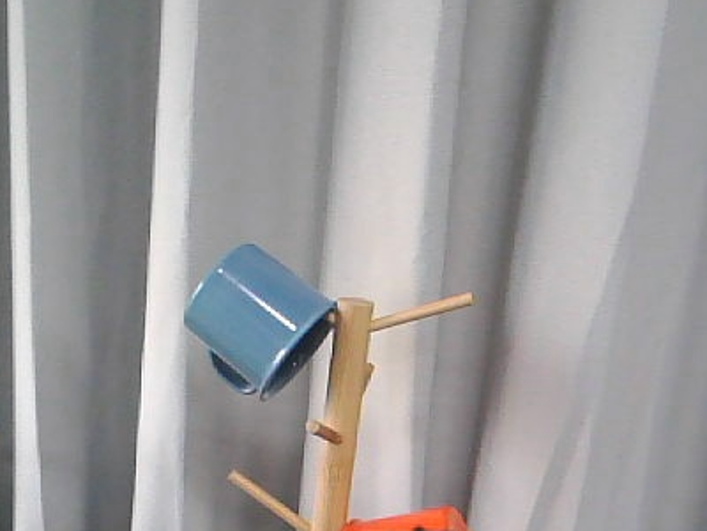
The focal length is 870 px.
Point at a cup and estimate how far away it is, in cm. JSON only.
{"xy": [262, 321], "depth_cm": 50.4}
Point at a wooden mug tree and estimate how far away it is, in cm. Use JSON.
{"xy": [349, 374], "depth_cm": 50.9}
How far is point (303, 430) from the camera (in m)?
0.688
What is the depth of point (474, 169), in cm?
61.5
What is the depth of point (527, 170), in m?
0.595
